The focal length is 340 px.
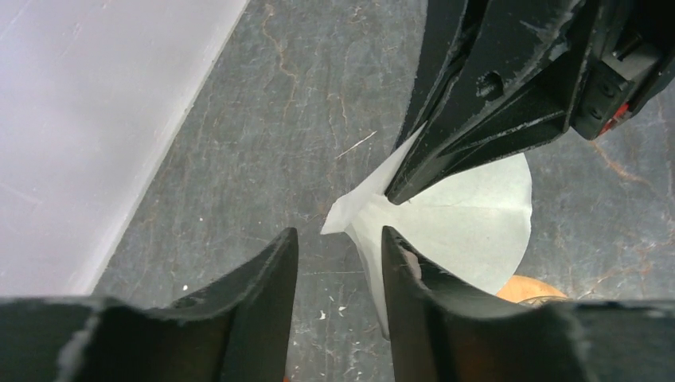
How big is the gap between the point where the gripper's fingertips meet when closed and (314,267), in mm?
301

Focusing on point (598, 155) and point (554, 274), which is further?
point (598, 155)

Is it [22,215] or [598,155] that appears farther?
[22,215]

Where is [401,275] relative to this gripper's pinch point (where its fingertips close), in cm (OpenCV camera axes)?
(1.8, 0.4, -5.6)

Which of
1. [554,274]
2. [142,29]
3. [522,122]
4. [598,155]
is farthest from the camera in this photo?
[142,29]

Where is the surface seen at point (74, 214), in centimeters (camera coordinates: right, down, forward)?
(-38.6, 3.2, 49.0)

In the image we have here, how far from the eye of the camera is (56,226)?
47.3cm

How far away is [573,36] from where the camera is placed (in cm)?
9.0

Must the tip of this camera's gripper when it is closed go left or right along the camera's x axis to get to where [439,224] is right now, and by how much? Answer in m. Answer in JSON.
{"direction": "right", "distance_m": 0.049}

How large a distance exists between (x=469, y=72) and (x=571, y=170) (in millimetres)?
376

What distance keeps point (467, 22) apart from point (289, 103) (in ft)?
1.534

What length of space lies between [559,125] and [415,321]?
107 mm

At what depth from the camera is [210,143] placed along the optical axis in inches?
21.77

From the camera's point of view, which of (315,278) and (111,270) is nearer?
(315,278)

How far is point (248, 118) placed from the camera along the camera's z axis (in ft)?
1.809

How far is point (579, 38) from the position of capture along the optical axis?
0.292 ft

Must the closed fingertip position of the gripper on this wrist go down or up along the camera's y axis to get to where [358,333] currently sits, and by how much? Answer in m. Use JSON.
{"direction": "down", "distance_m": 0.145}

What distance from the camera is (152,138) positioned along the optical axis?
567 mm

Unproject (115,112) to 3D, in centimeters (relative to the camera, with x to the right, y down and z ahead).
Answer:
(-33.7, -11.8, 50.7)

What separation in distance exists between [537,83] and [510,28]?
4.9cm

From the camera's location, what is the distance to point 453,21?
0.102 m

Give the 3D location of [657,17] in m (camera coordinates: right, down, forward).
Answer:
(0.086, -0.047, 0.093)

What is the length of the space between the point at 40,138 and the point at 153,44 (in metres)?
0.208

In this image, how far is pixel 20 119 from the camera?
16.16 inches

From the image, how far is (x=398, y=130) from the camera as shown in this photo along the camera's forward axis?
1.565 feet

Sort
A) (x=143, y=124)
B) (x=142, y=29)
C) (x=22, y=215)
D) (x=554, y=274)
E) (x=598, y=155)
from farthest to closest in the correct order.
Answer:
1. (x=143, y=124)
2. (x=142, y=29)
3. (x=22, y=215)
4. (x=598, y=155)
5. (x=554, y=274)

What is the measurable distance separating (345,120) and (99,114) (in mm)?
351
